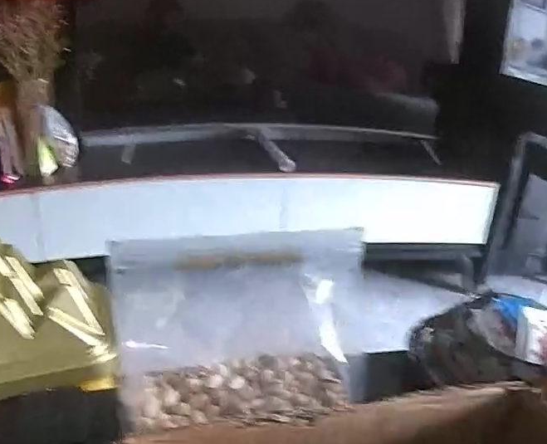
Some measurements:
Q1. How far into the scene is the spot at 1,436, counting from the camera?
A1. Roughly 0.29m.

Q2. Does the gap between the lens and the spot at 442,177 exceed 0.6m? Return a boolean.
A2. True

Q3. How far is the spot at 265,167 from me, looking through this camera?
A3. Roughly 1.36m.

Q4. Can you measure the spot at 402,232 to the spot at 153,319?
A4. Roughly 1.18m.

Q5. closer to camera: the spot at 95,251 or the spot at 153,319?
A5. The spot at 153,319.

